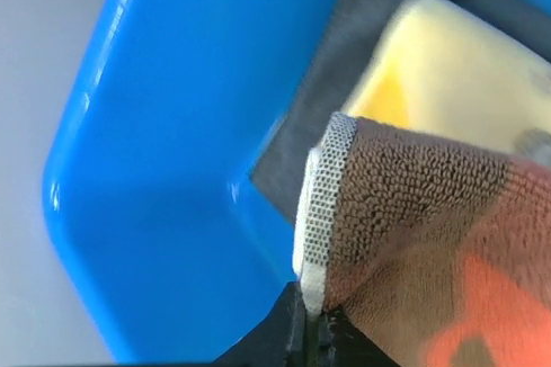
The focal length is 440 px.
Compared with the fingertips, the brown towel seen at (480, 266) sits off to the side by 6.0cm right.
The gap between the jaw tips and the yellow towel seen at (445, 74) is about 11.4cm.
Counting only the direction the gripper points, the brown towel seen at (480, 266) is ahead of the jaw tips by 1.5cm.
